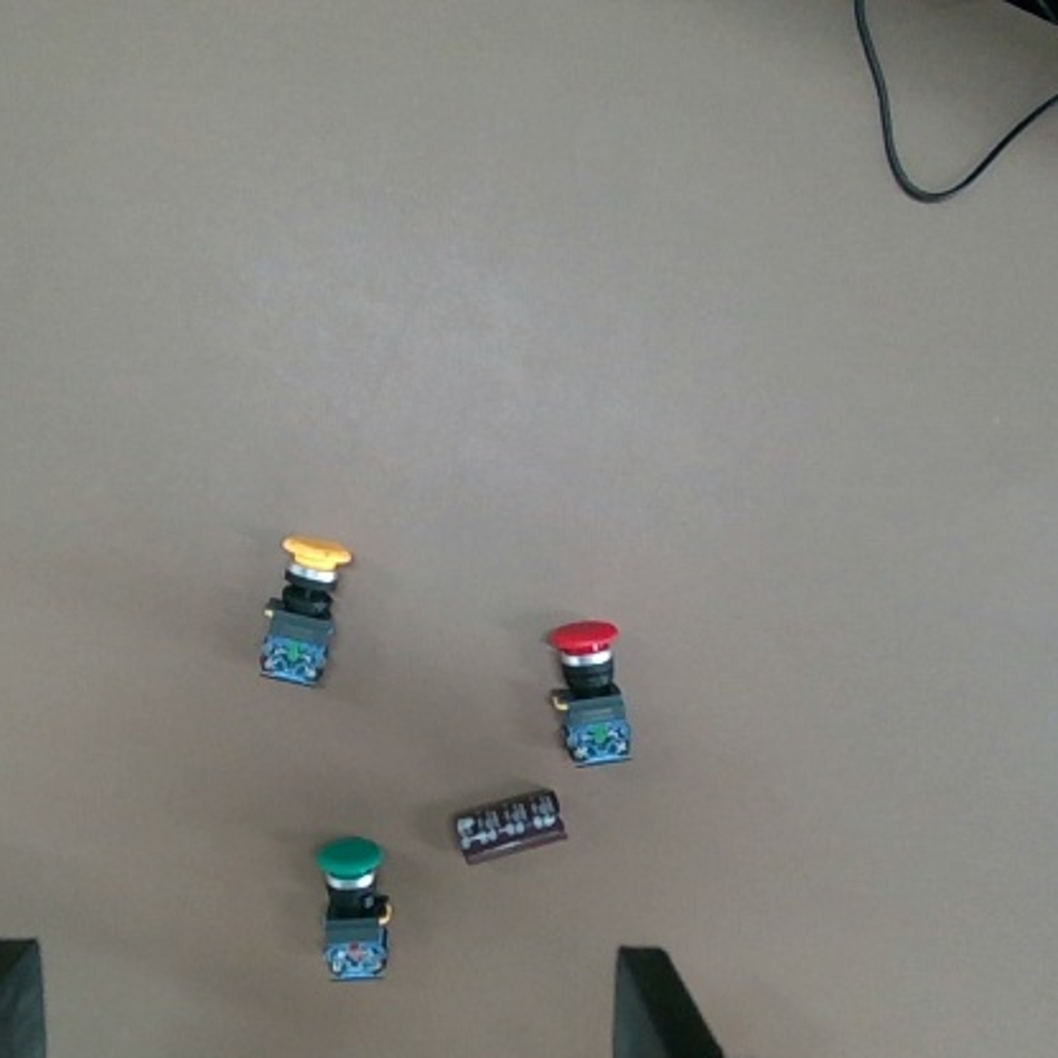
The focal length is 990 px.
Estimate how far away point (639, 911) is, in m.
0.602
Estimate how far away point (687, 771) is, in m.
0.590
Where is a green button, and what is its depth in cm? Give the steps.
Position in the image: (349, 858)
Opposite edges: (319, 858), (382, 858)
Span in the image = 382 − 319 = 63 px
True span ≈ 3.7 cm
Distance from the camera = focal length × true span / span in the image = 990 × 3.7 / 63 = 58.1 cm
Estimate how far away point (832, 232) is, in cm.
54.5
